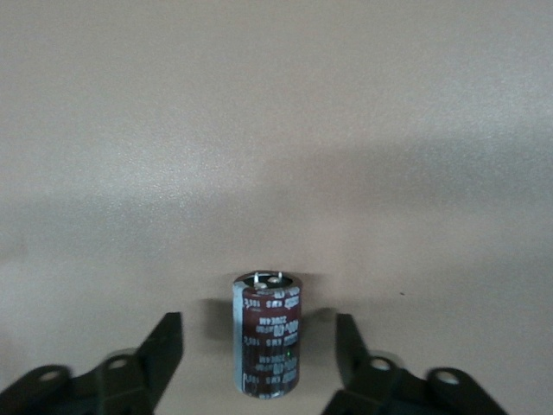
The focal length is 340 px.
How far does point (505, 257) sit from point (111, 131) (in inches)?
7.60

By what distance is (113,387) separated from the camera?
0.309 feet

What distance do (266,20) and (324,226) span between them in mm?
96

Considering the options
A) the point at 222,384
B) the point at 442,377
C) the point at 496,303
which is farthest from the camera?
the point at 222,384

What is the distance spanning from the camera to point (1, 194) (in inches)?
6.90

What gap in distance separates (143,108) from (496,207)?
6.61 inches

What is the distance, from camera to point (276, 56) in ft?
0.490

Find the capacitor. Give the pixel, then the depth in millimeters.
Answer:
(267,336), 134 millimeters

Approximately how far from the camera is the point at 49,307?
17.9 cm

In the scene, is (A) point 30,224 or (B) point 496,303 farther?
(A) point 30,224

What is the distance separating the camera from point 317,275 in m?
0.159

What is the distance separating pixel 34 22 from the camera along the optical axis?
162mm

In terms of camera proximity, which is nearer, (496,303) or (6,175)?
(496,303)

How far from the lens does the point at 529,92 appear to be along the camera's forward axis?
0.454 feet

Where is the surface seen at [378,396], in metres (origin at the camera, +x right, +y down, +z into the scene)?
(0.027, 0.050, 0.090)

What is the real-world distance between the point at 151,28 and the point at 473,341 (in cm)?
20.8

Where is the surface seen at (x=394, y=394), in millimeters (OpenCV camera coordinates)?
(34, 54, 97)

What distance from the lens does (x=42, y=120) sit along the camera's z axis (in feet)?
0.549
